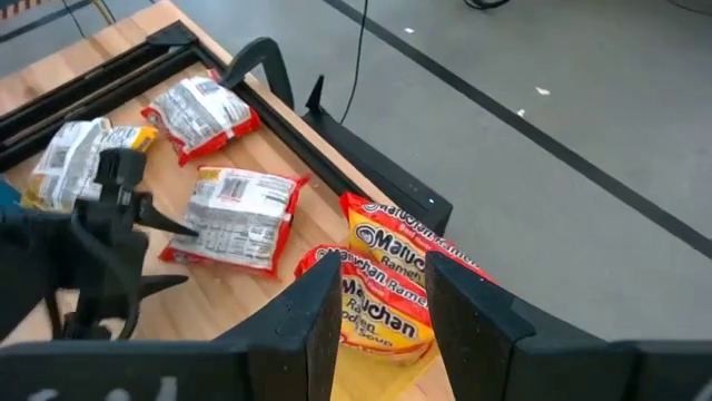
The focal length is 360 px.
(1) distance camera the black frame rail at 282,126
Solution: ~46.5 centimeters
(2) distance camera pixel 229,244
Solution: ~36.5 centimeters
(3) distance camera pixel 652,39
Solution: ~171.8 centimeters
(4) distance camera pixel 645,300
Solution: ~117.0 centimeters
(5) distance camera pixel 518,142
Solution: ~147.3 centimeters
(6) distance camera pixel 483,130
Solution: ~150.8 centimeters
